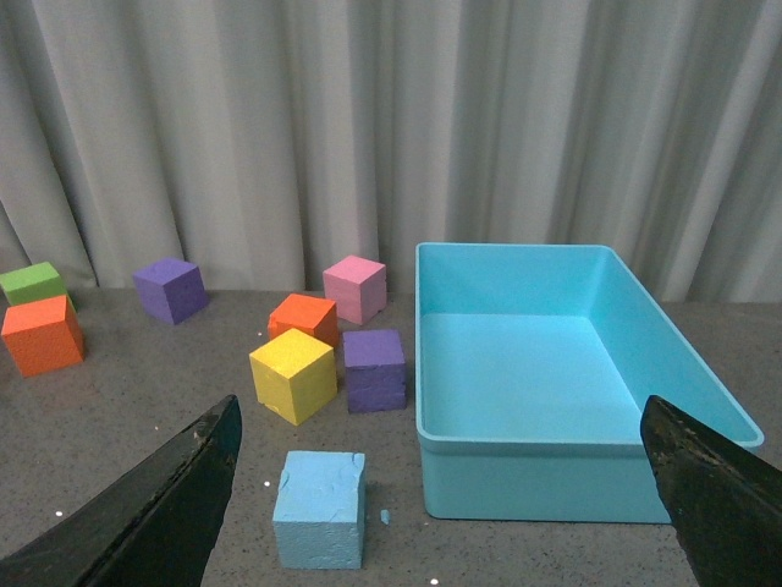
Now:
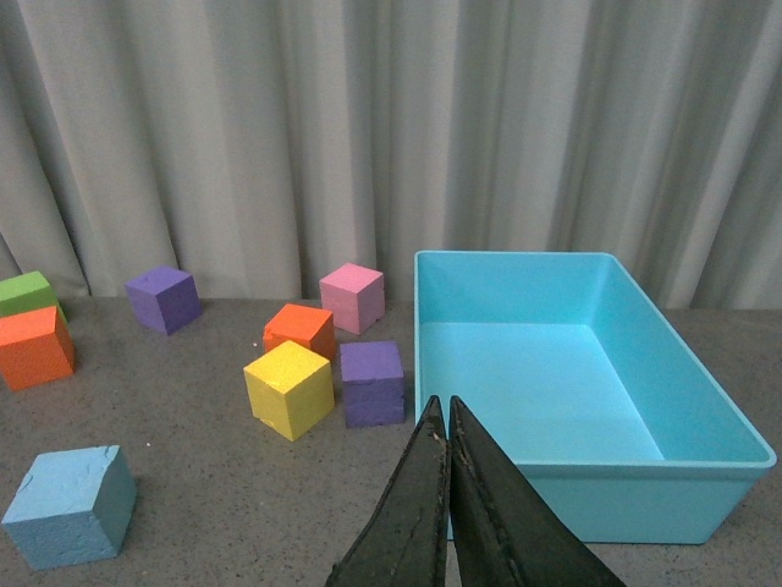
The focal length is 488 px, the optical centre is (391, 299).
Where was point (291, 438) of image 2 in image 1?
[295, 422]
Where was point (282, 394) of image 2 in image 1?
[287, 379]
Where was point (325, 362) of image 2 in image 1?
[329, 349]
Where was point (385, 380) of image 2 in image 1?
[387, 367]
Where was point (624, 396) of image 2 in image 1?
[621, 385]
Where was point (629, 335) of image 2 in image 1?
[626, 325]
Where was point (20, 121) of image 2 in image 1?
[31, 115]
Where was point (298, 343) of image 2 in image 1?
[302, 330]
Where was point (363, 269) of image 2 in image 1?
[366, 261]
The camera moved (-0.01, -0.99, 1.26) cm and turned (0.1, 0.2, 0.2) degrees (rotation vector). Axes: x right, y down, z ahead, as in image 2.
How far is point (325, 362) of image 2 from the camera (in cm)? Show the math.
In image 1: (329, 349)
Lens distortion: small
With the camera's turn undone = (329, 349) rotated by (-0.1, -0.2, -0.2) degrees = (327, 350)
Disparity in y = 350 - 362 = -12 px
Pixels from centre = 350 - 299 = 51 px
Depth = (focal length · move down - pixels from centre · move ahead) / disparity = (488 · (-0.99) - 51 · 1.26) / (-12) = (-483.12 - 64.26) / (-12) = -547.38 / (-12) = 45.6 cm
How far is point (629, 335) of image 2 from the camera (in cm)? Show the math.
In image 1: (626, 325)
Lens distortion: small
With the camera's turn undone = (626, 325) rotated by (-0.1, -0.2, -0.2) degrees = (624, 325)
Disparity in y = 325 - 335 = -10 px
Pixels from centre = 325 - 299 = 26 px
Depth = (focal length · move down - pixels from centre · move ahead) / disparity = (488 · (-0.99) - 26 · 1.26) / (-10) = (-483.12 - 32.76) / (-10) = -515.88 / (-10) = 51.6 cm
